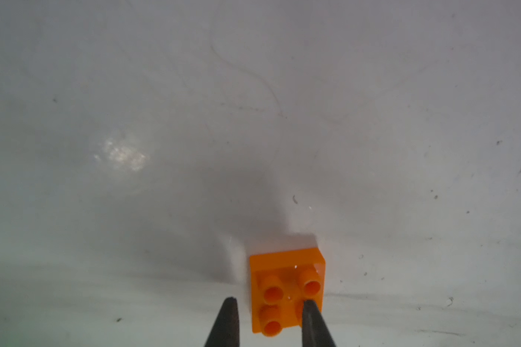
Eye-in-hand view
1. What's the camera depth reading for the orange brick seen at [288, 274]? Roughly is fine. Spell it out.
one hundred one millimetres
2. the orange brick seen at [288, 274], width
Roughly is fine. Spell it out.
twenty-nine millimetres
